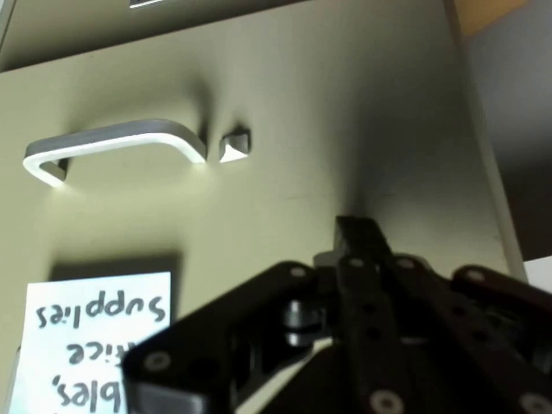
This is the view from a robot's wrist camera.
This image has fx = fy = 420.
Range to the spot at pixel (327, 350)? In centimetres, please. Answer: 9.4
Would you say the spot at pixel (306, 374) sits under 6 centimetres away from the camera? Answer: no
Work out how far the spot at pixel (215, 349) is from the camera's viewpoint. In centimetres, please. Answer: 9.1
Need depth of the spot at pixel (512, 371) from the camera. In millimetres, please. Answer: 76
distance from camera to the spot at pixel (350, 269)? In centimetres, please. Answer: 12.3
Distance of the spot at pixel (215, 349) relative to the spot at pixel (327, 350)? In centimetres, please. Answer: 2.5
